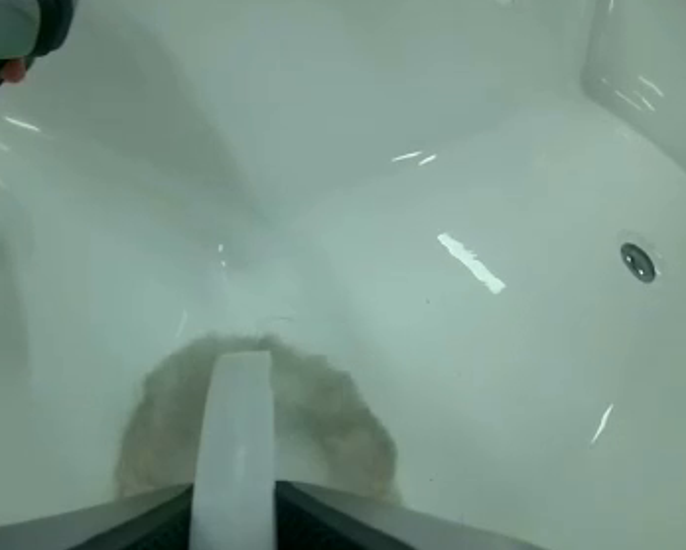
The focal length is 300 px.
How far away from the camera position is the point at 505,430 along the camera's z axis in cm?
25.8

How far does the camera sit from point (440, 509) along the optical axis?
209 mm

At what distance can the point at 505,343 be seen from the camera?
0.316 metres

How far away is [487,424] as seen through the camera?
10.30 inches

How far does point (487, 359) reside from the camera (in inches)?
12.03

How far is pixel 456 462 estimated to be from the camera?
23.7cm
